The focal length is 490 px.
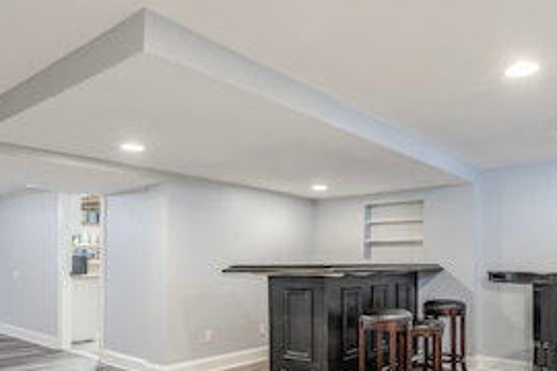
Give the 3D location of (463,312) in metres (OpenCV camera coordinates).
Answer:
(1.77, 1.25, 4.55)

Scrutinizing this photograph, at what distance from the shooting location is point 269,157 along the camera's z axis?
412 centimetres

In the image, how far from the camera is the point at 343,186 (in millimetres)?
5542

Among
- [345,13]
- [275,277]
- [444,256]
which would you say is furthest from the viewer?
[444,256]

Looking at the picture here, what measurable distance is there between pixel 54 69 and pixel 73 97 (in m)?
0.17

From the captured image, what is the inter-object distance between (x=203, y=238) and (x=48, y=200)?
8.50 feet

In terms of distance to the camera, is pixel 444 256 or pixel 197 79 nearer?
pixel 197 79

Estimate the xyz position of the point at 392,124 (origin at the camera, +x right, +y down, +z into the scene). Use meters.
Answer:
(0.85, -0.42, 3.75)

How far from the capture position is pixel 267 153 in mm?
3964

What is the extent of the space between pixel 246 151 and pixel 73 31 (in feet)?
5.82

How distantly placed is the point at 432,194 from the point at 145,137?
11.1ft

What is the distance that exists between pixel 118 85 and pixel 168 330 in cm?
289

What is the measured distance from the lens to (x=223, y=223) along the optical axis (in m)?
5.39

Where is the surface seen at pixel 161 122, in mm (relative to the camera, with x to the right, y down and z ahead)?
(-736, -361, 3118)

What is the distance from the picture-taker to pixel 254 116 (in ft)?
9.75

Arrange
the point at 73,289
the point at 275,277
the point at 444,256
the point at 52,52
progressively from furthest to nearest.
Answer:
the point at 73,289 > the point at 444,256 > the point at 275,277 > the point at 52,52

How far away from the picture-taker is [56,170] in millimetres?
4274

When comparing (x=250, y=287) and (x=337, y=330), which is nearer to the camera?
(x=337, y=330)

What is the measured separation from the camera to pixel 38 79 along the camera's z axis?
2.82 meters

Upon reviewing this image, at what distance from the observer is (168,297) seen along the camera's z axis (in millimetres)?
4699

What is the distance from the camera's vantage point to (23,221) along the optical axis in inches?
269

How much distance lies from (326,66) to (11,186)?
475cm

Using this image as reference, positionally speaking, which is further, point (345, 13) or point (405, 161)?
point (405, 161)
